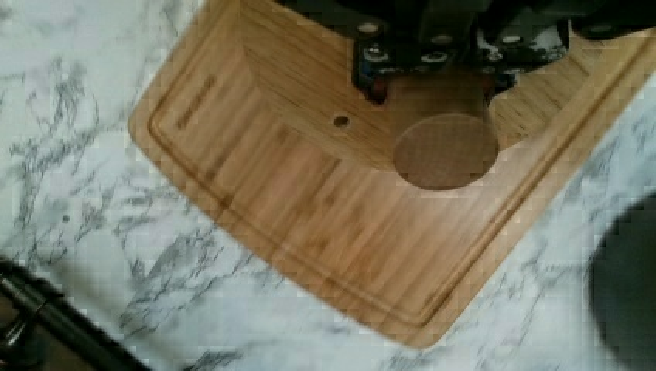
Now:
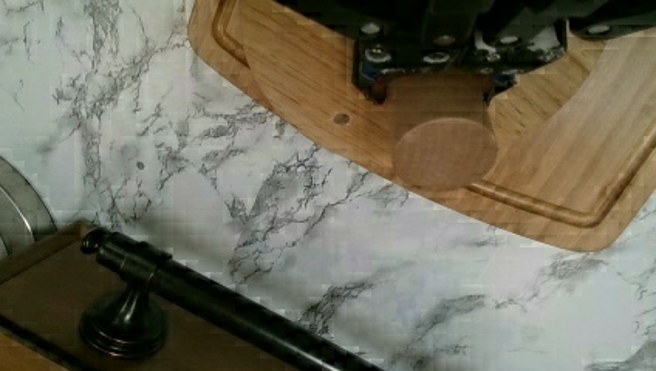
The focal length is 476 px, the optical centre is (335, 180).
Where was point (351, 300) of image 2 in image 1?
[222, 368]
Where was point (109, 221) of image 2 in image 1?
[26, 262]
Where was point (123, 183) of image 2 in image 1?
[47, 230]
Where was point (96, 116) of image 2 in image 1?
[40, 172]
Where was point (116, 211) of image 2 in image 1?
[35, 253]
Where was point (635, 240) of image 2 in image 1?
[459, 346]
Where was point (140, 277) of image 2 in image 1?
[28, 306]
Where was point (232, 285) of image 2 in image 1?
[117, 335]
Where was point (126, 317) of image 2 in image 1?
[10, 341]
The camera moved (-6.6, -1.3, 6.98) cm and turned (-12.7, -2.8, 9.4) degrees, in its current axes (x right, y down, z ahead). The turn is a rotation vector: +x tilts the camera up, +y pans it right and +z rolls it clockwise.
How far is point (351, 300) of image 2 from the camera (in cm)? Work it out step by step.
Same point in image 1: (222, 368)
Lens distortion: small
With the camera's turn undone = (222, 368) rotated by (12.7, 2.8, -9.4) degrees = (274, 266)
Parallax in x = 274 - 351 = -77 px
Pixels from centre = 274 - 335 = -61 px
Depth = (focal length * move right - pixels from centre * move ahead) / parallax = (476 * (-6.6) - (-61) * 6.98) / (-77) = (-3141.6 - (-425.78)) / (-77) = -2715.82 / (-77) = 35.3 cm
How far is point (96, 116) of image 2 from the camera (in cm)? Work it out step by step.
Same point in image 1: (40, 172)
Lens distortion: small
With the camera's turn undone = (40, 172) rotated by (12.7, 2.8, -9.4) degrees = (61, 113)
Parallax in x = 61 - 96 = -35 px
Pixels from centre = 61 - 335 = -274 px
Depth = (focal length * move right - pixels from centre * move ahead) / parallax = (476 * (-6.6) - (-274) * 6.98) / (-35) = (-3141.6 - (-1912.52)) / (-35) = -1229.08 / (-35) = 35.1 cm
